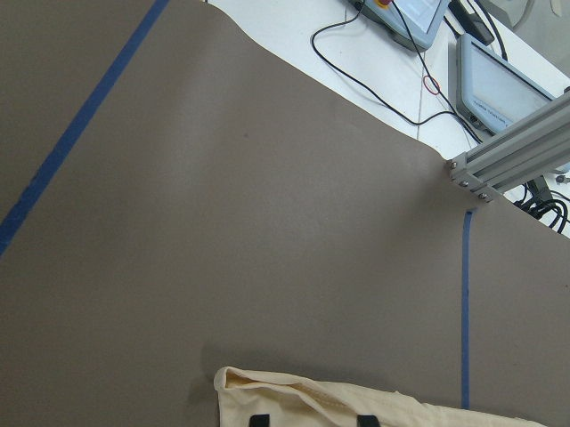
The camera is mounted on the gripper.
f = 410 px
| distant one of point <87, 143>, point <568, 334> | Point <568, 334> |
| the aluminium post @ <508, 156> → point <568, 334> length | 23.8 cm |
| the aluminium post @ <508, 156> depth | 44.8 cm |
